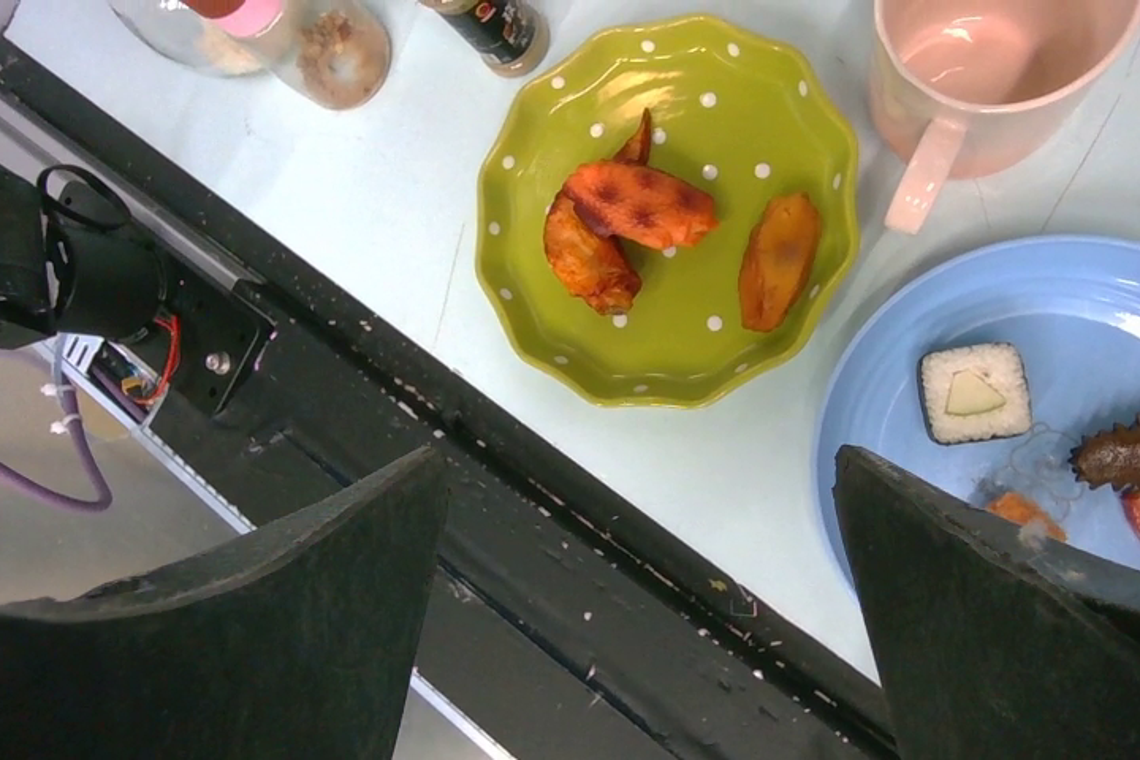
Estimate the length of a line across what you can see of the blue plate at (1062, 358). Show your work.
Real size ≈ 12.1 cm
Opposite edges: (1058, 518), (1066, 236)
Apparent size = √((1066 − 1058)² + (518 − 236)²) = 282 px
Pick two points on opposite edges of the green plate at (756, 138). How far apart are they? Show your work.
Real size ≈ 19.0 cm
Opposite edges: (480, 211), (855, 211)
Apparent size = 855 − 480 = 375 px
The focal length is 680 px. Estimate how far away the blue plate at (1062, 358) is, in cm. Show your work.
Distance = focal length × real size ÷ apparent size = 680 × 12.1 ÷ 282 = 29.2 cm
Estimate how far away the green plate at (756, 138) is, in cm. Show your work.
Distance = focal length × real size ÷ apparent size = 680 × 19.0 ÷ 375 = 34.5 cm
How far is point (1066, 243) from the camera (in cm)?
28.1
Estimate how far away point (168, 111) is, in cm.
45.5
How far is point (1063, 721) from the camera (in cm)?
6.9
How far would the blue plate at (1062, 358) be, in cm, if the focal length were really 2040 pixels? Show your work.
Distance = focal length × real size ÷ apparent size = 2040 × 12.1 ÷ 282 = 87.5 cm
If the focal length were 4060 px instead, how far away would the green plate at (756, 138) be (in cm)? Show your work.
Distance = focal length × real size ÷ apparent size = 4060 × 19.0 ÷ 375 = 205.7 cm
